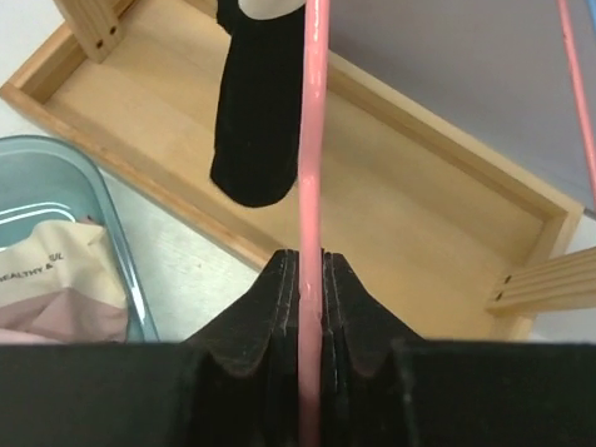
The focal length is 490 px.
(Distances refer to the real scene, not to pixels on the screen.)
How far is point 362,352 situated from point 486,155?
1.603ft

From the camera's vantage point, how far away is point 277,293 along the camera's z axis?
0.340ft

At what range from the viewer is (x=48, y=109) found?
1.740 feet

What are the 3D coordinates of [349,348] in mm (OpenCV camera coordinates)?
(8, 18, 74)

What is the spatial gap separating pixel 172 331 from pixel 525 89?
422 millimetres

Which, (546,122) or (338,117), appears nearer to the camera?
(546,122)

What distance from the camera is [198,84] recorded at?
55.3cm

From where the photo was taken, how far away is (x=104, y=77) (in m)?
0.546

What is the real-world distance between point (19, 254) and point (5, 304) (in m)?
0.066

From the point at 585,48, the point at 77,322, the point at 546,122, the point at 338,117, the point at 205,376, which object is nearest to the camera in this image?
the point at 205,376

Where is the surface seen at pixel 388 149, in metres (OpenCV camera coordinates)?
(0.103, -0.084, 0.553)

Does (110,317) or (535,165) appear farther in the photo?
(535,165)

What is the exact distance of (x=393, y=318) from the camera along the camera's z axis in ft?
0.288

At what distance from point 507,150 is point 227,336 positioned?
1.844ft

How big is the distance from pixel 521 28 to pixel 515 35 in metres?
0.010

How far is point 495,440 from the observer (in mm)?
29

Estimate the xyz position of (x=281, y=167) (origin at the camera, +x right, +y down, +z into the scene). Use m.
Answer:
(-0.011, -0.038, 0.331)

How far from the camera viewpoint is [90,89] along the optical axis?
21.33 inches

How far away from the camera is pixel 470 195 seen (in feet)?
1.798

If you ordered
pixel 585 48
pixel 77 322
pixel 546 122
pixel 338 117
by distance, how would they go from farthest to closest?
pixel 338 117 > pixel 546 122 > pixel 77 322 > pixel 585 48

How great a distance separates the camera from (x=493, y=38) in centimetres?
42.9

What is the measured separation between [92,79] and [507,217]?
0.490 m

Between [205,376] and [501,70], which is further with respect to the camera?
[501,70]
